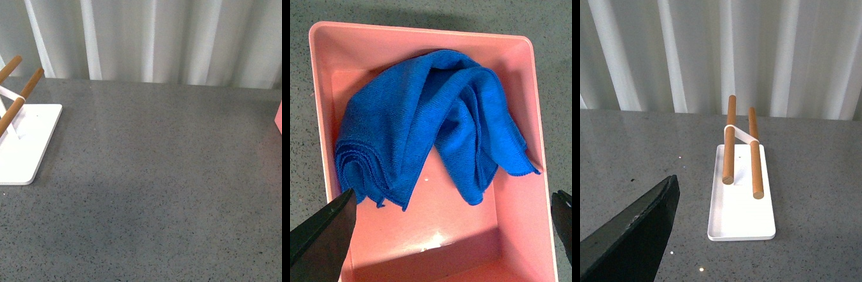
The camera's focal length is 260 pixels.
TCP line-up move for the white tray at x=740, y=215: 3.5 centimeters left; 26.0 centimeters down
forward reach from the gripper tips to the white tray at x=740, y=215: 22.1 centimeters
